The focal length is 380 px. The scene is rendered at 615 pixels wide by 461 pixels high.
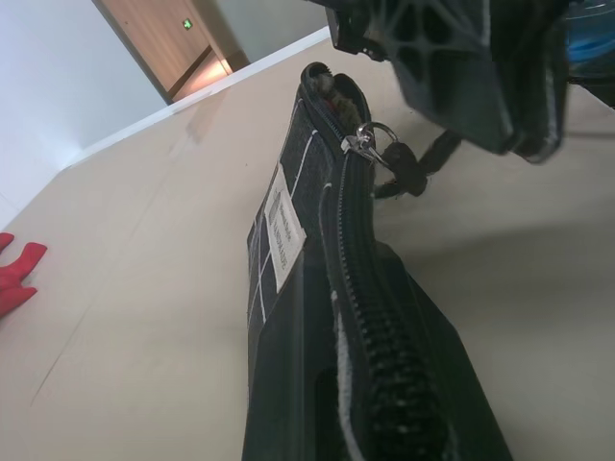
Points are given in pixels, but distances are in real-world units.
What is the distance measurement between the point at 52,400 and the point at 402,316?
280 mm

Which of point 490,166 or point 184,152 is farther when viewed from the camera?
point 184,152

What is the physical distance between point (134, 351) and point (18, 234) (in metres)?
0.485

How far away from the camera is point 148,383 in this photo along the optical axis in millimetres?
215

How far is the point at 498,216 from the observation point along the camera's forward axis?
7.22 inches

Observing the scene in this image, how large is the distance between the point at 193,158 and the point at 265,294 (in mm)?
358

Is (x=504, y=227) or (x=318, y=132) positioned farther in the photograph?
(x=504, y=227)

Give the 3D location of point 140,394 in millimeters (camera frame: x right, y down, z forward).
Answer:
(-93, 94, 211)

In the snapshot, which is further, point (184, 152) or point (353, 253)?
point (184, 152)

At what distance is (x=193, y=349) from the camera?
0.716 ft

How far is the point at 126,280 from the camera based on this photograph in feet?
1.042

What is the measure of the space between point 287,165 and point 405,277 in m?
0.086

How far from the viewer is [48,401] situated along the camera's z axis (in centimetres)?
24.6

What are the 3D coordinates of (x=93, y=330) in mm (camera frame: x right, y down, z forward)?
(-162, 79, 285)

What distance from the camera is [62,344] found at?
290 mm

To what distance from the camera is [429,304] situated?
68 mm

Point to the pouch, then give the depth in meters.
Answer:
(287, 222), 0.130 meters

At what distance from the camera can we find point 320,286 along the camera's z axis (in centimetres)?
6.9
